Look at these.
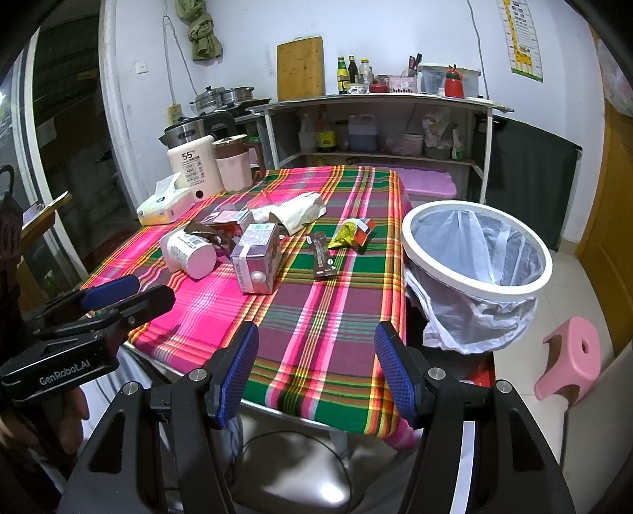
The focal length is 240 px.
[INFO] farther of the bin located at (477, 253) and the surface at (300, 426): the surface at (300, 426)
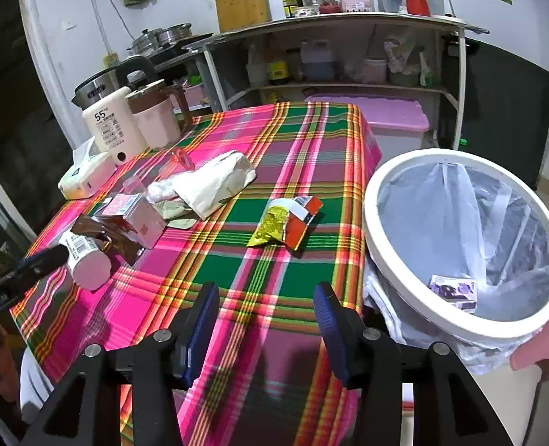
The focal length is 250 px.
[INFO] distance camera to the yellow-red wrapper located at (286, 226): 18.5 cm
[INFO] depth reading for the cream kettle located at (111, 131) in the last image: 40.9 cm
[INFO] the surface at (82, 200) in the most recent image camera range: 38.8 cm
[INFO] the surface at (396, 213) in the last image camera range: 26.5 cm
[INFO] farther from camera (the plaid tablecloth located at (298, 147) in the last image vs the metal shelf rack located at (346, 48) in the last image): the metal shelf rack
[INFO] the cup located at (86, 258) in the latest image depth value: 18.4 cm
